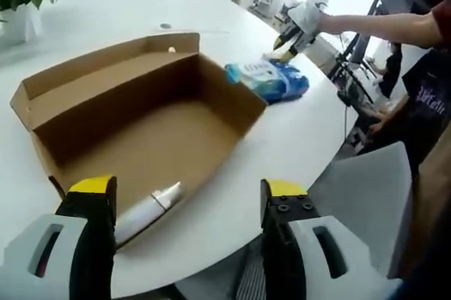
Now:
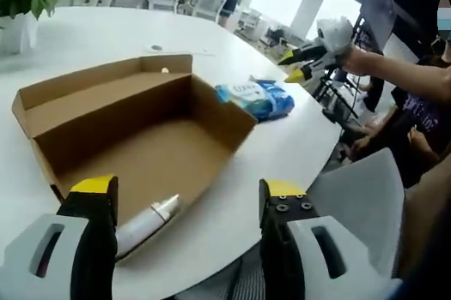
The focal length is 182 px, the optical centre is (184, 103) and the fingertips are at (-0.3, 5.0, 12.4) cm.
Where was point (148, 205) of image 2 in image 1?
[149, 193]
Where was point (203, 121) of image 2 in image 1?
[210, 102]
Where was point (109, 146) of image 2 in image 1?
[113, 131]
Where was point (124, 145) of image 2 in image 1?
[129, 129]
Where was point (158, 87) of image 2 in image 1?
[164, 68]
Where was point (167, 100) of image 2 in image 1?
[173, 81]
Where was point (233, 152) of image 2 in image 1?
[241, 137]
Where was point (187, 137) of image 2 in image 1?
[194, 119]
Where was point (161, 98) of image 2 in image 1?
[167, 78]
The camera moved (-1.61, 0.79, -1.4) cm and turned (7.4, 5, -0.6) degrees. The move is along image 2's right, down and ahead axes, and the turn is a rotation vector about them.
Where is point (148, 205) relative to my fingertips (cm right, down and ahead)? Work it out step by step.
Same point in image 1: (149, 193)
Lens distortion: too large to triangulate
Estimated depth: about 21.5 cm
Right of the camera: about -4.9 cm
Down from the camera: about 13.7 cm
From the fingertips = (right, down, depth) - fingertips = (-4.9, 13.7, 21.5) - (-0.3, 5.0, 12.4) = (-4.6, 8.7, 9.1) cm
Between the fingers? no
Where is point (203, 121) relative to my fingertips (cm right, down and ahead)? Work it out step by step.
Same point in image 1: (210, 102)
Lens distortion: small
Without the rotation = (210, 102) rotated by (-7.4, -5, 0.6) degrees = (194, 126)
Disparity in x = 194 - 203 = -9 px, too small to triangulate
Estimated depth: about 36.0 cm
Right of the camera: about 3.6 cm
Down from the camera: about 3.4 cm
From the fingertips = (right, down, depth) - fingertips = (3.6, 3.4, 36.0) - (-0.3, 5.0, 12.4) = (3.9, -1.6, 23.6) cm
Between the fingers? no
